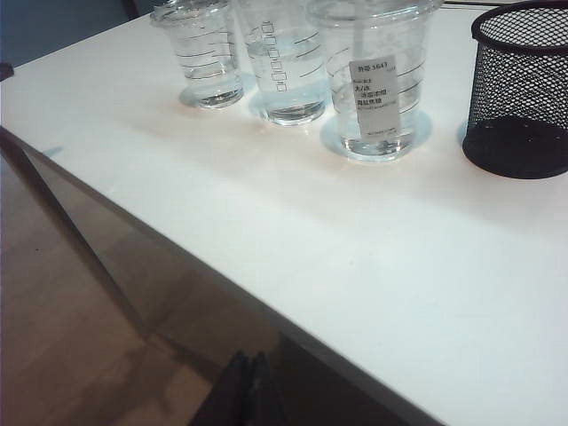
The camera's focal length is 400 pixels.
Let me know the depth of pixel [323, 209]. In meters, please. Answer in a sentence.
The camera sees pixel [323, 209] at a depth of 0.311m.

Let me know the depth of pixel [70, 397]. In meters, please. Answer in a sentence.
The camera sees pixel [70, 397] at a depth of 1.093m.

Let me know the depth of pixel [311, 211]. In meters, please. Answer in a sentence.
The camera sees pixel [311, 211] at a depth of 0.312m.

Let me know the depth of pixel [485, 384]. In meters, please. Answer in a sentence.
The camera sees pixel [485, 384] at a depth of 0.194m.

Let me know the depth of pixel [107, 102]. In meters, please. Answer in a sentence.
The camera sees pixel [107, 102] at a depth of 0.550m.

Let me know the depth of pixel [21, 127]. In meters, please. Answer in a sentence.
The camera sees pixel [21, 127] at a depth of 0.535m.

